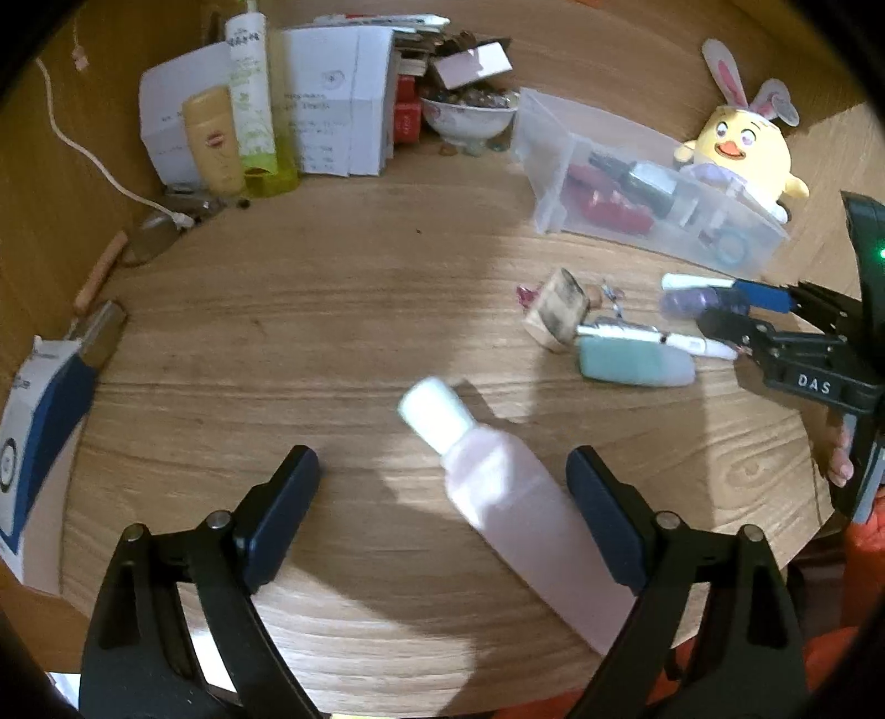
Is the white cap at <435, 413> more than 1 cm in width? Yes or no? yes
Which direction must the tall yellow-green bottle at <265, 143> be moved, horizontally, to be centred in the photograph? right
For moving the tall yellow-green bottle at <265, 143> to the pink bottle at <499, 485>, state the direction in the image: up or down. down
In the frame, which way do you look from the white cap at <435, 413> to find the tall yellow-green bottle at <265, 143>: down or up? up
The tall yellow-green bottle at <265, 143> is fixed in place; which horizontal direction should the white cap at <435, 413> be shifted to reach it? left
